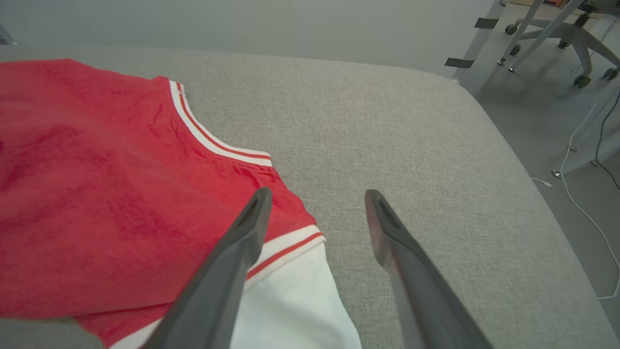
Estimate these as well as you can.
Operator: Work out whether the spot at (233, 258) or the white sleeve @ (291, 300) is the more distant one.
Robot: Between the spot at (233, 258) and the white sleeve @ (291, 300), the greater distance from the camera belongs to the white sleeve @ (291, 300).
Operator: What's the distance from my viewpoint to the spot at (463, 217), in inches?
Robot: The camera sees the spot at (463, 217) at a depth of 8.2 in.
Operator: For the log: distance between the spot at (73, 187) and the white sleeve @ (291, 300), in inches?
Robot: The distance of the spot at (73, 187) from the white sleeve @ (291, 300) is about 6.0 in.
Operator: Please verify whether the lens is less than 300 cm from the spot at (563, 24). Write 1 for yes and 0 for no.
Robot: 1
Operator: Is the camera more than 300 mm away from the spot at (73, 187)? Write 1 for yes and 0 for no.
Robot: 0
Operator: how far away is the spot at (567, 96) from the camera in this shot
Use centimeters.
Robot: The spot at (567, 96) has a depth from the camera of 117.3 cm.
